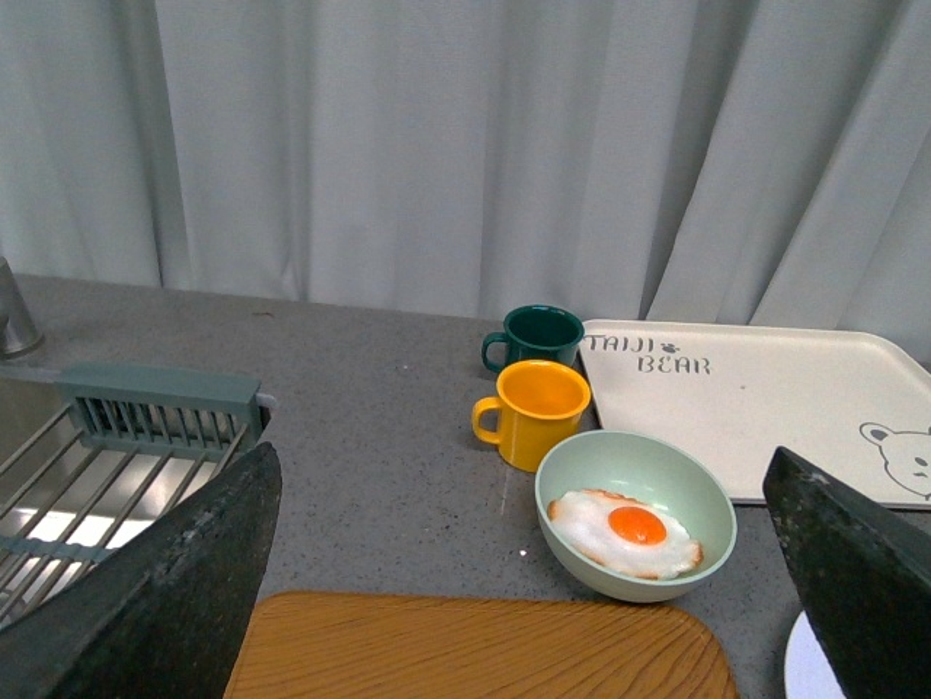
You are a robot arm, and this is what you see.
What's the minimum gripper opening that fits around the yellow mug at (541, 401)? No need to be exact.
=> 0.09 metres
